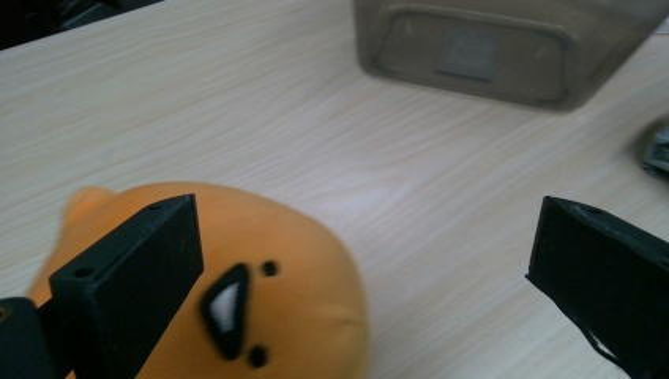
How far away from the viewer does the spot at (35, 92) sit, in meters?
I'd estimate 0.326 m.

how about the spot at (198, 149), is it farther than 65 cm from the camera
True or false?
false

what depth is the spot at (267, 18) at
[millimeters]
Roughly 379 mm from the viewpoint.

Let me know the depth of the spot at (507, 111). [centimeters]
The spot at (507, 111) sits about 28.7 cm away.

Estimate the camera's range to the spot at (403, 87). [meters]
Close to 0.308 m.

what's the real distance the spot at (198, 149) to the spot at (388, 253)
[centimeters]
Around 17.3 cm, point to point.

